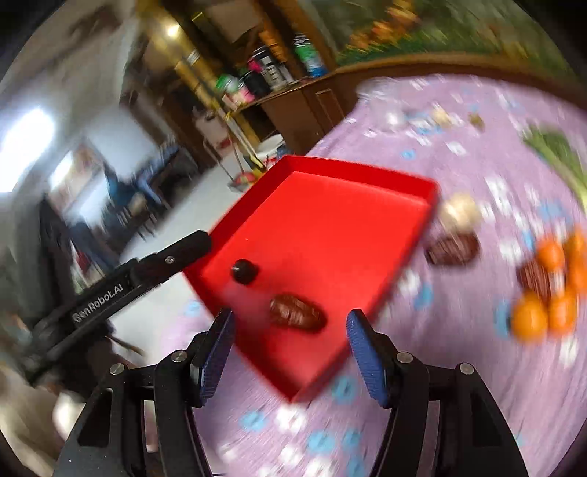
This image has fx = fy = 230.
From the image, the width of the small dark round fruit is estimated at three centimetres.
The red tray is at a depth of twenty-seven centimetres.
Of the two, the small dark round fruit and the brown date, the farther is the small dark round fruit.
